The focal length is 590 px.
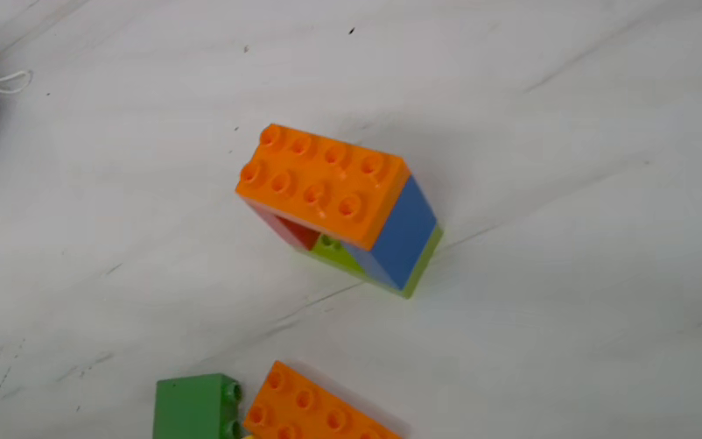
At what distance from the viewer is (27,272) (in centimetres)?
36.1

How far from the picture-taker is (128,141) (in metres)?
0.374

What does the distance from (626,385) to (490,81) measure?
13.3cm

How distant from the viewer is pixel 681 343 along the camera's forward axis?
0.717ft

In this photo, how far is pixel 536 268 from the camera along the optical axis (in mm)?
245

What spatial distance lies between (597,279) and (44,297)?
30.4 cm

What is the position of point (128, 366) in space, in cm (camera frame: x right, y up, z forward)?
(-12.2, -7.4, 29.7)

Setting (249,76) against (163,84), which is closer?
(249,76)

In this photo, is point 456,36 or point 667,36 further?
point 456,36

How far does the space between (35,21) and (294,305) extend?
0.383 meters

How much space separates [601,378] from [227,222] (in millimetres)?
184

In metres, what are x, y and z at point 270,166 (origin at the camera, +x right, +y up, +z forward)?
(-0.034, 0.020, 0.240)

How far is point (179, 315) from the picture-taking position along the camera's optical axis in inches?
11.75

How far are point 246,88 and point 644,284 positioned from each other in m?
0.220

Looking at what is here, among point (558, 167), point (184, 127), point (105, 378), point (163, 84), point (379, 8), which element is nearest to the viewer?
point (558, 167)

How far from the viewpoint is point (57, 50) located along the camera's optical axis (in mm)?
454

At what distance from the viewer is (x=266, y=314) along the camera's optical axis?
0.279 metres

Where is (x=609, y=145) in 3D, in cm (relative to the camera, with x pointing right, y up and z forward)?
(9.3, 2.4, 25.7)

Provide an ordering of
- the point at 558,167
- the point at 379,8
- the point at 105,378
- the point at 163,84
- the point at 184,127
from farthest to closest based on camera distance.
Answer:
the point at 163,84
the point at 184,127
the point at 379,8
the point at 105,378
the point at 558,167

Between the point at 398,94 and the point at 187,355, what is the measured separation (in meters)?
0.158

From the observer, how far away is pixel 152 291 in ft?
1.025

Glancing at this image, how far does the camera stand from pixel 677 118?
25.3 cm
